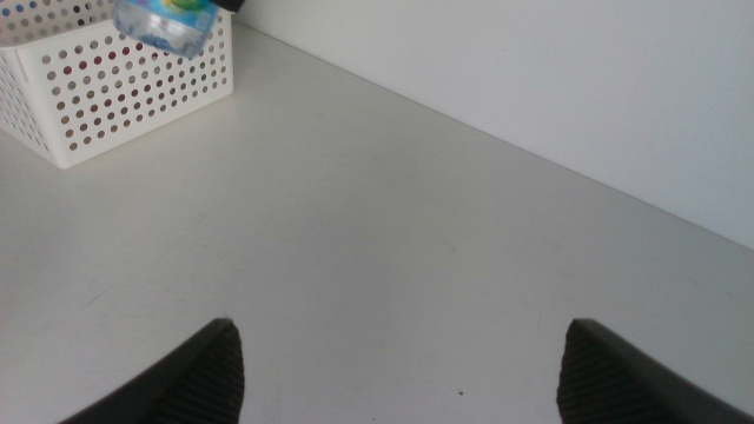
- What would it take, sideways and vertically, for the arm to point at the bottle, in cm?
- Left 15.0 centimeters, then up 6.4 centimeters
